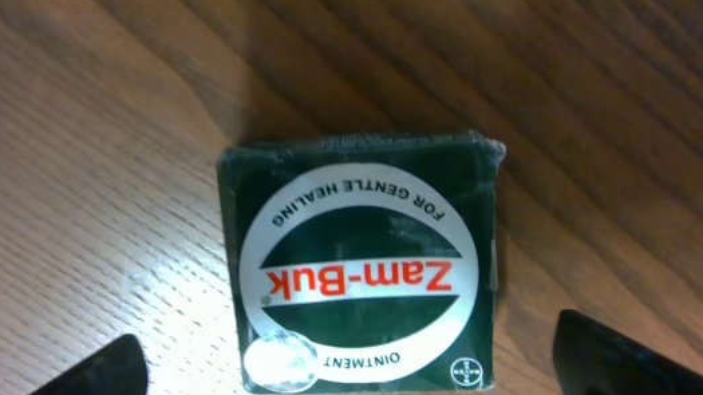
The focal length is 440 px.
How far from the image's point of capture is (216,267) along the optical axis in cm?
12.9

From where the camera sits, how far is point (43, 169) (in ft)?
0.40

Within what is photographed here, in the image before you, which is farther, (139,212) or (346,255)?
(139,212)

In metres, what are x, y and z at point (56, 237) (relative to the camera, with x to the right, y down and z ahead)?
(-0.089, 0.012, 0.127)

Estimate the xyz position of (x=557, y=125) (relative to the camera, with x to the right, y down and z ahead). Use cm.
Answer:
(5.6, -2.0, 12.0)

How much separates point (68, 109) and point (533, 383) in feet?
0.53

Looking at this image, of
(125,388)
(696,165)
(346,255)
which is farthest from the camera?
(696,165)

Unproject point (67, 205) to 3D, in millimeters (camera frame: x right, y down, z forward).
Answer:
(-84, 2, 125)

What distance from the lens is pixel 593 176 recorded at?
0.12 meters

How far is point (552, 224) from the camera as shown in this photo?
127 mm

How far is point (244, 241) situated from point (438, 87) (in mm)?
65

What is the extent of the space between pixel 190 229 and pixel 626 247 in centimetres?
12.7

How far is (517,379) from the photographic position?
0.14 meters

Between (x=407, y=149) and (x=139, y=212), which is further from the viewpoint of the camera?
(x=139, y=212)

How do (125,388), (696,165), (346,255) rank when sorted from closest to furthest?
(125,388) < (346,255) < (696,165)

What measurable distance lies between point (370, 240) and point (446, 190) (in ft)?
0.07

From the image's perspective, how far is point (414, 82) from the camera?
118mm

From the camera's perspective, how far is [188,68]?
0.382ft

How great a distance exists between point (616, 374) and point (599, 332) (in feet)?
0.04

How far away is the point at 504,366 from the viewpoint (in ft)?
0.45

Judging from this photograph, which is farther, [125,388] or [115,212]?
[115,212]

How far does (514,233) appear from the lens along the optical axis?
127 millimetres

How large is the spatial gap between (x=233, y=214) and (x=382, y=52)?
58 millimetres
